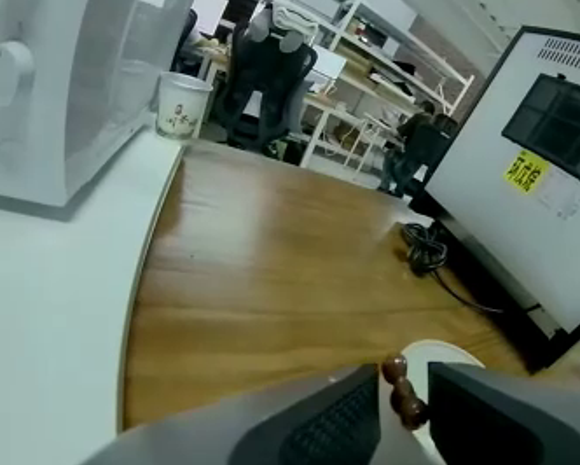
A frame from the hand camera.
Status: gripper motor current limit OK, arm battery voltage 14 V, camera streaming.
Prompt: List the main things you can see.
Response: Wooden table, paper cup, translucent box, black cable, plate, brown beads, chairs, desks, shelves

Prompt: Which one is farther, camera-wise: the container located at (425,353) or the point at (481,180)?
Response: the point at (481,180)

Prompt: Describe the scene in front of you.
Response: You are looking across a wooden tabletop in an indoor workspace, with your dark gripper fingers near some shiny brown rounded pieces and a white plate. A white paper cup and a translucent plastic box stand on the left, and a large white panel with a black cable beside it is on the right. Behind the table there are office chairs, desks and white shelving.

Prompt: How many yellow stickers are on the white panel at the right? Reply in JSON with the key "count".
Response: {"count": 1}

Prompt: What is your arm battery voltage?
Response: 14 V

